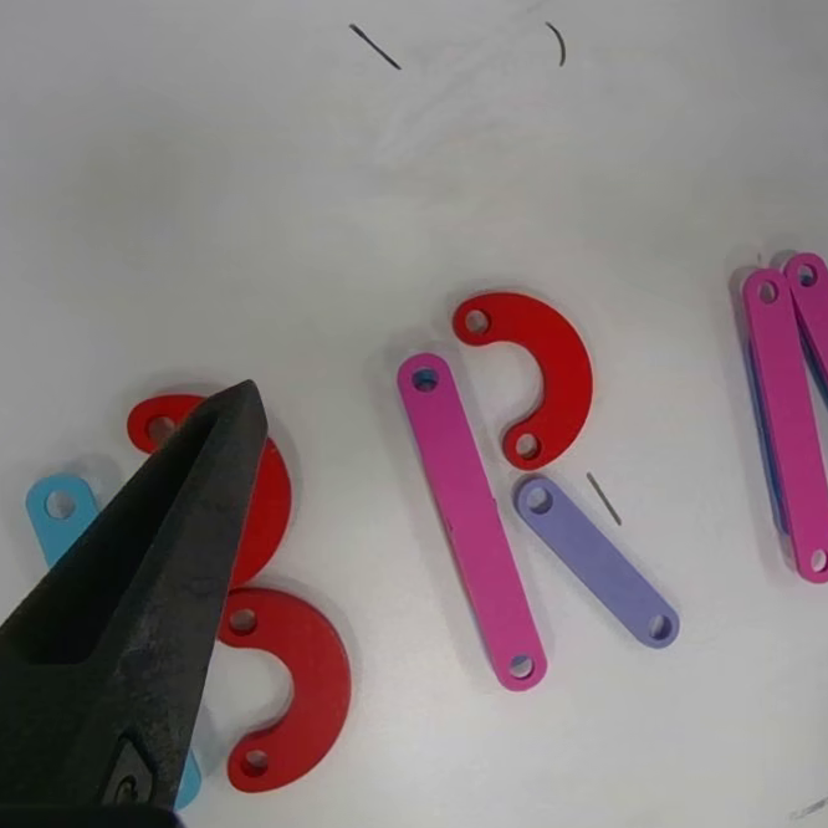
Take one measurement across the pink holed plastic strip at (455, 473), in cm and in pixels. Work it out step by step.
True span ≈ 13.2 cm
Edges: (416, 356), (527, 687)
Span in pixels = √((527 - 416)² + (687 - 356)²) = 349 px
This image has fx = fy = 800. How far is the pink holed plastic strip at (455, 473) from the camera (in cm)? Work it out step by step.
Depth = focal length · true span / span in pixels = 800 · 13.2 / 349 = 30.3 cm
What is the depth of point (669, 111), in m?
0.325
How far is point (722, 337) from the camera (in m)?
0.331
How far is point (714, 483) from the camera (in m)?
0.330
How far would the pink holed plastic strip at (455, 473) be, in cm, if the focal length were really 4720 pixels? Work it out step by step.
Depth = focal length · true span / span in pixels = 4720 · 13.2 / 349 = 178.5 cm
